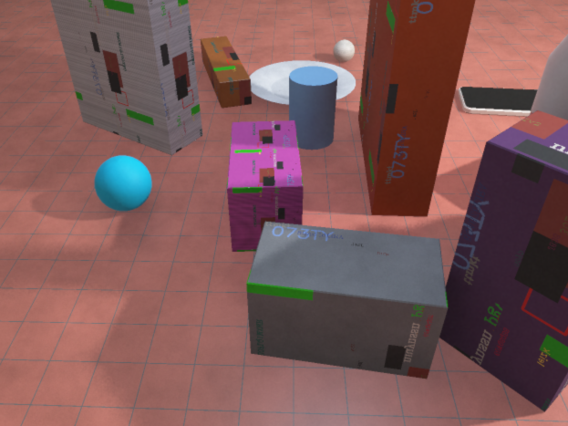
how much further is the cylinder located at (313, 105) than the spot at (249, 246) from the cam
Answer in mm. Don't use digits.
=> one hundred fourteen millimetres
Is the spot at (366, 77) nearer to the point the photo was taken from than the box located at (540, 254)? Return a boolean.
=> false
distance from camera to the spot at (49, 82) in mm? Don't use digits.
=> seven hundred eighty-six millimetres
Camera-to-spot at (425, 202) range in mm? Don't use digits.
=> five hundred seven millimetres
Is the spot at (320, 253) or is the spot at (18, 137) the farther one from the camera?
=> the spot at (18, 137)
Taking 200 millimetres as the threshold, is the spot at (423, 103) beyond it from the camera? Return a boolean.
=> true
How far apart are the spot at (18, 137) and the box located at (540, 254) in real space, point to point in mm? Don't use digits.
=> six hundred fifteen millimetres
